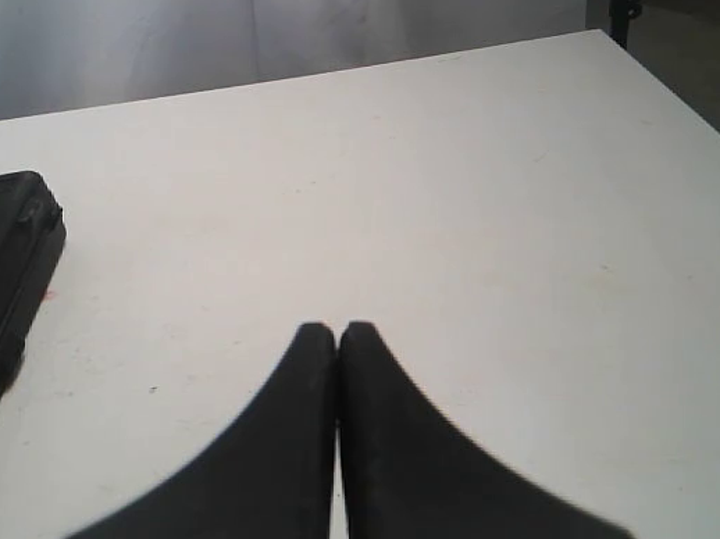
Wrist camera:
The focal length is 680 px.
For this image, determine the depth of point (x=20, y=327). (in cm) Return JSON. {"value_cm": 38.4}
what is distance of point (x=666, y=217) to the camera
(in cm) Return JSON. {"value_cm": 42.7}
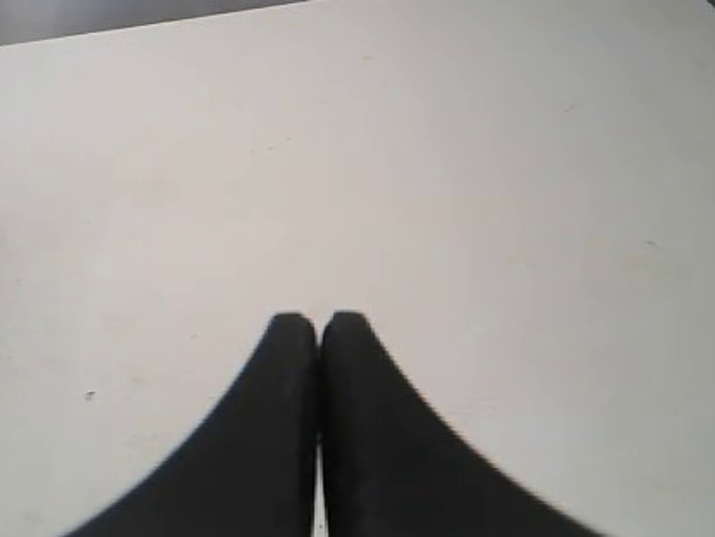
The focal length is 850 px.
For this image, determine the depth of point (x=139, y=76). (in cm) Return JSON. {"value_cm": 57.4}
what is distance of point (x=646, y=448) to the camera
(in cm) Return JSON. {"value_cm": 32.0}
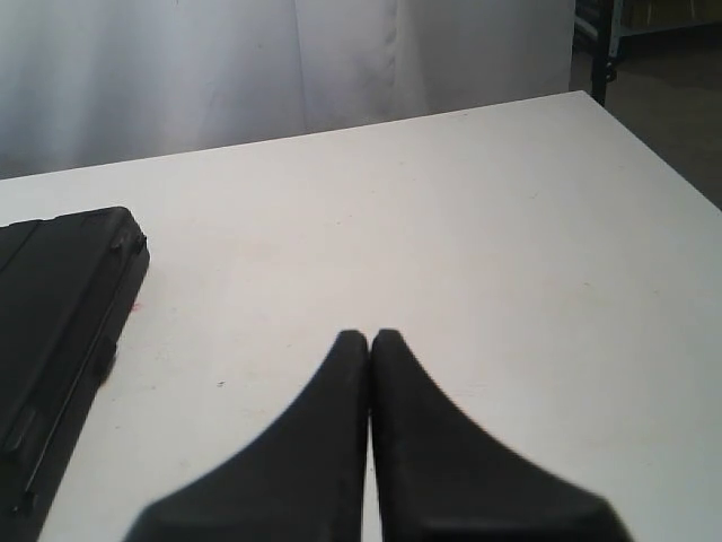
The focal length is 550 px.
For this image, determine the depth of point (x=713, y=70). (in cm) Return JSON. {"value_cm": 230.4}
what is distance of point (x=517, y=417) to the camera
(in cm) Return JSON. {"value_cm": 31.2}
